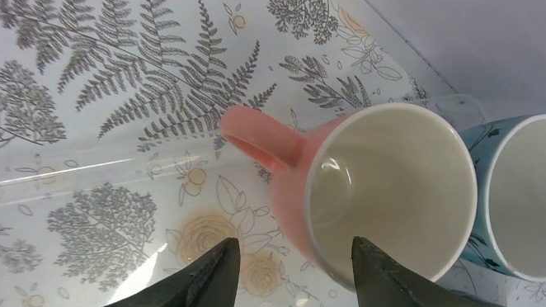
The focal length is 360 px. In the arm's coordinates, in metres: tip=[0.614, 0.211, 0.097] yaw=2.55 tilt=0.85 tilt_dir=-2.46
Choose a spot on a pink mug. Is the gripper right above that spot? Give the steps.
Pink mug: pixel (374, 175)
Going straight down, the gripper lands at: (295, 243)
Offset right in the picture: about 0.067 m
Offset up in the picture: about 0.028 m
Picture right, in the arm's axes = (cos(yaw), sin(yaw)) = (cos(2.55), sin(2.55)) = (-0.830, 0.558)
Picture up, in the arm's axes = (-sin(yaw), cos(yaw)) = (-0.558, -0.830)
Move = offset right * picture right + offset up * picture up = 0.067 * (-0.830, 0.558) + 0.028 * (-0.558, -0.830) = (-0.071, 0.014) m
New position = tip + move = (0.614, 0.211) + (-0.071, 0.014) = (0.543, 0.225) m
Distance to move = sqrt((-0.071)^2 + 0.014^2) = 0.072 m
Lined up (within 0.02 m)? 0.072 >= 0.02, so no
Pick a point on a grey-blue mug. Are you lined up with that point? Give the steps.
Grey-blue mug: pixel (533, 152)
Going straight down, the gripper lands at: (295, 243)
Offset right in the picture: about 0.136 m
Offset up in the picture: about 0.040 m
Picture right, in the arm's axes = (cos(yaw), sin(yaw)) = (cos(2.55), sin(2.55)) = (-0.830, 0.558)
Picture up, in the arm's axes = (-sin(yaw), cos(yaw)) = (-0.558, -0.830)
Move = offset right * picture right + offset up * picture up = 0.136 * (-0.830, 0.558) + 0.040 * (-0.558, -0.830) = (-0.135, 0.043) m
New position = tip + move = (0.614, 0.211) + (-0.135, 0.043) = (0.479, 0.254) m
Distance to move = sqrt((-0.135)^2 + 0.043^2) = 0.142 m
Lined up (within 0.02 m)? 0.142 >= 0.02, so no
